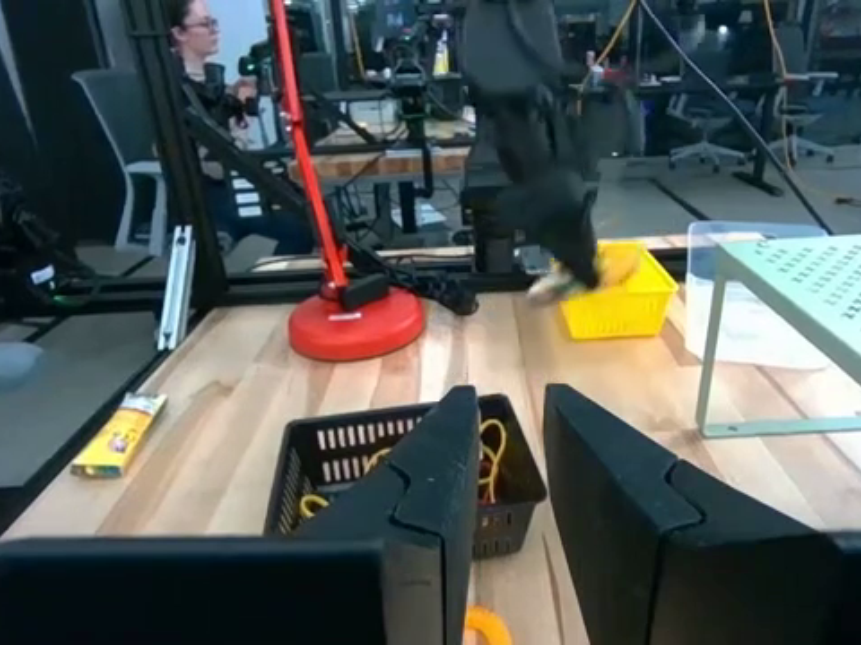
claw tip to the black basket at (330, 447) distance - 32.2 centimeters
